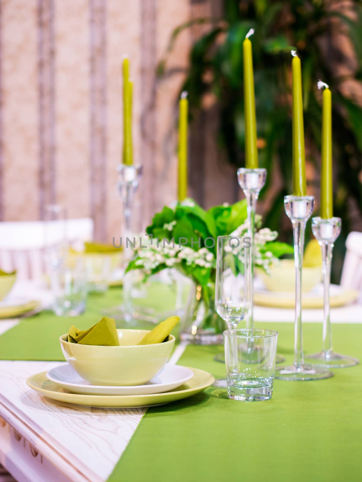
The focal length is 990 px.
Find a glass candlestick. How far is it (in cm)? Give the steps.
Location: (252, 196)
Edges: (247, 168), (276, 362)
Span in the image = √((276 - 247)² + (362 - 168)²) = 196 px
True span ≈ 31.3 cm
Depth = focal length · true span / span in the image = 990 · 31.3 / 196 = 158.1 cm
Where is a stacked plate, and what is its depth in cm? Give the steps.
Location: (120, 395)
Edges: (32, 388), (213, 380)
Span in the image = √((213 - 32)² + (388 - 380)²) = 181 px
True span ≈ 24.4 cm
Depth = focal length · true span / span in the image = 990 · 24.4 / 181 = 133.5 cm
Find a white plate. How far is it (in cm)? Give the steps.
Location: (150, 387)
Edges: (50, 380), (192, 376)
Span in the image = √((192 - 50)² + (380 - 376)²) = 142 px
True span ≈ 19.9 cm
Depth = focal length · true span / span in the image = 990 · 19.9 / 142 = 138.7 cm
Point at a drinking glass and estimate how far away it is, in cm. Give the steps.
Location: (231, 283)
Edges: (224, 386), (233, 237)
Span in the image = √((233 - 224)² + (386 - 237)²) = 149 px
True span ≈ 23.0 cm
Depth = focal length · true span / span in the image = 990 · 23.0 / 149 = 152.8 cm
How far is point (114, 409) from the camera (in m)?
1.327
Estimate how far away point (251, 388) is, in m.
1.379
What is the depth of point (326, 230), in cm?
160.4
